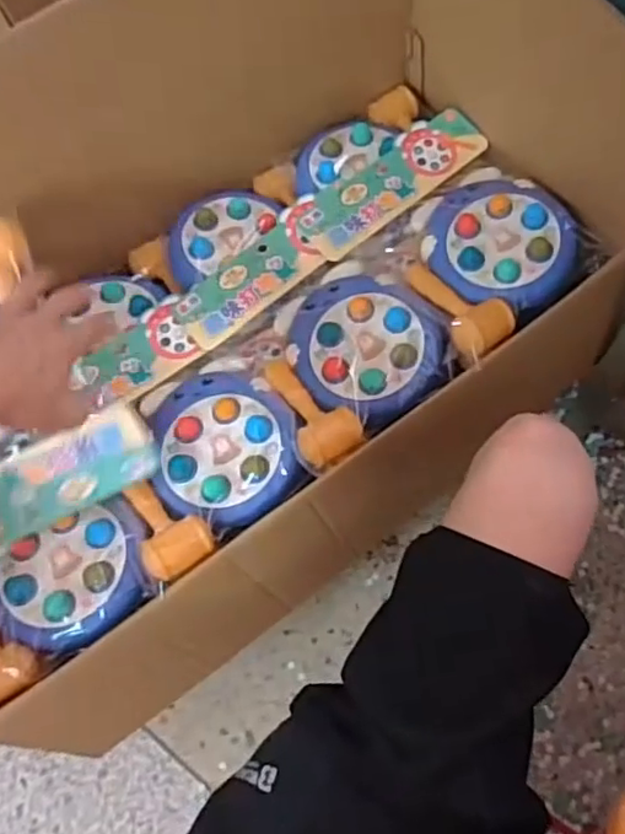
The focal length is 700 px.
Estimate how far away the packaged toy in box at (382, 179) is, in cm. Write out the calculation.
Endpoints: (293, 246), (470, 120)
Physical size: about 25.0 cm
Apparent size = sqrt((470 - 293)^2 + (246 - 120)^2) = 217 px
Depth = focal length * physical size / apparent size = 700 * 25.0 / 217 = 80.6 cm
